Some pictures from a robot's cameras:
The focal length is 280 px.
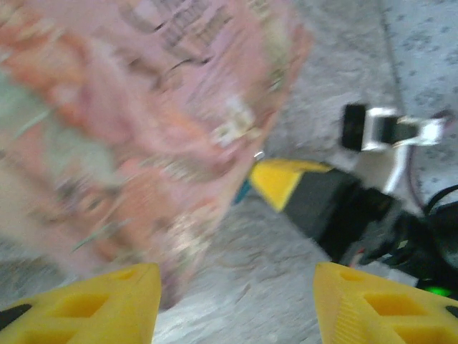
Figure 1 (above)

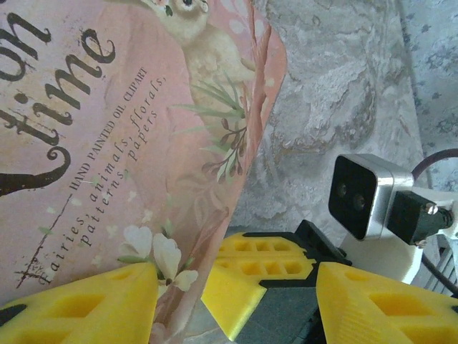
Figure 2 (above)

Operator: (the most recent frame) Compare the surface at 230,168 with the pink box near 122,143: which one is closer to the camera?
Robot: The pink box near 122,143.
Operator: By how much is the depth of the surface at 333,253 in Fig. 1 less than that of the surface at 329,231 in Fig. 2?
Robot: 9.0 centimeters.
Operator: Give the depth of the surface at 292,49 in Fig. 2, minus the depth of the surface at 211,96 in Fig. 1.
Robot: 9.8 centimeters.
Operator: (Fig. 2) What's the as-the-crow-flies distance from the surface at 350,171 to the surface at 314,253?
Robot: 5.3 centimeters.
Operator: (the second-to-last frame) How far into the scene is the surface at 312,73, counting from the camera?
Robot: 39.2 centimeters.
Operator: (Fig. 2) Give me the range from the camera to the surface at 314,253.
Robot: 16.6 centimeters.
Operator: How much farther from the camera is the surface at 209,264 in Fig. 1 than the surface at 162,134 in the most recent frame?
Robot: 16.7 centimeters.
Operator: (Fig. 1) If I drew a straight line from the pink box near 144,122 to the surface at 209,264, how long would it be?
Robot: 16.4 centimeters.
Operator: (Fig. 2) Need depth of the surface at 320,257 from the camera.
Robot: 16.3 centimeters.
